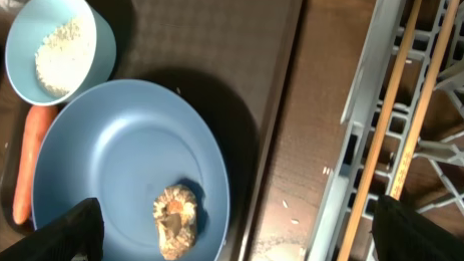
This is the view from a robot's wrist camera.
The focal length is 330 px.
(1) To set a cup down as far from the light-blue cup as possible, which side of the image should it go on, right or left?
A. right
B. left
Solution: A
(2) Which way should the light-blue cup slide to reach the nearer side edge of the photo, left or right?
A. right
B. left
Solution: B
